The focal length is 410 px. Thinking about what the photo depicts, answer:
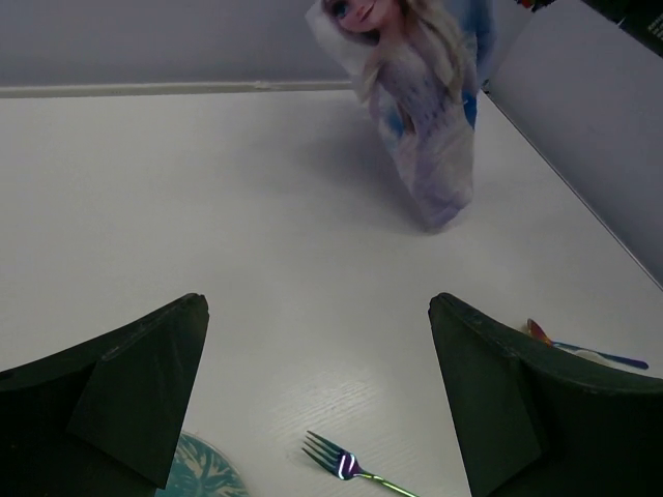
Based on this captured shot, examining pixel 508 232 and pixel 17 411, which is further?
pixel 508 232

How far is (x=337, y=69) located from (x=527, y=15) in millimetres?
420

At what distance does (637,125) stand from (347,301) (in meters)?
0.62

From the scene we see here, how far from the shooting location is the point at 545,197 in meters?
0.71

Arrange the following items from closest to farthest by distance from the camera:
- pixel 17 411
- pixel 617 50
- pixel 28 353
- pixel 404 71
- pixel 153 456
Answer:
pixel 17 411
pixel 153 456
pixel 28 353
pixel 404 71
pixel 617 50

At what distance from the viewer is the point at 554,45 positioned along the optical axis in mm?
781

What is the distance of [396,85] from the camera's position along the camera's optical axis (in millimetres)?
415

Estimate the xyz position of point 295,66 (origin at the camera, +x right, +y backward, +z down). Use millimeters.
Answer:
(-64, -673, -313)

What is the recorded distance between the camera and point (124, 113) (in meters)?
0.54

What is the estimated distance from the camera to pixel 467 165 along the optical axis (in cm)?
49.6

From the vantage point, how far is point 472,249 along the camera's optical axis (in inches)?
22.68

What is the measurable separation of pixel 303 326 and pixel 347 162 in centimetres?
27.9

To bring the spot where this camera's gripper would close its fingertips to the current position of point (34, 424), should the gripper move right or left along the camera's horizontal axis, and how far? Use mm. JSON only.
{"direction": "left", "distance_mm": 43}

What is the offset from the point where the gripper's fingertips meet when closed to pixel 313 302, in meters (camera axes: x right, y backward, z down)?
(-0.017, -0.297, 0.037)

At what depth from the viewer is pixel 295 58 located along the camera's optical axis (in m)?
0.66

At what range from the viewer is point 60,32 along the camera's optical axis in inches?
19.32

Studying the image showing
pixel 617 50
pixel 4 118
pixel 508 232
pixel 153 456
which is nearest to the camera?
pixel 153 456

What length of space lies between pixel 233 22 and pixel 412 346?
19.80 inches

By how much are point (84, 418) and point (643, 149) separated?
0.87 metres

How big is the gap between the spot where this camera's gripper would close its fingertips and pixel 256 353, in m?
0.27

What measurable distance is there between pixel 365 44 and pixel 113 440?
1.286ft

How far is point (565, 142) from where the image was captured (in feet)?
2.63

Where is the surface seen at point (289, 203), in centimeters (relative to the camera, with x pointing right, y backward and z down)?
(-5.7, -52.0, -6.5)

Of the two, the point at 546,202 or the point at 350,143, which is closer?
the point at 350,143

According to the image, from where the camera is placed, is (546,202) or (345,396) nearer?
(345,396)

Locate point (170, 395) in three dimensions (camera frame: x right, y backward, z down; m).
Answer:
(-0.048, -0.117, 0.041)

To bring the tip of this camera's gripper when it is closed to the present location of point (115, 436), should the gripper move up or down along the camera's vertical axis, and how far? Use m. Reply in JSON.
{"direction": "down", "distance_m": 0.024}
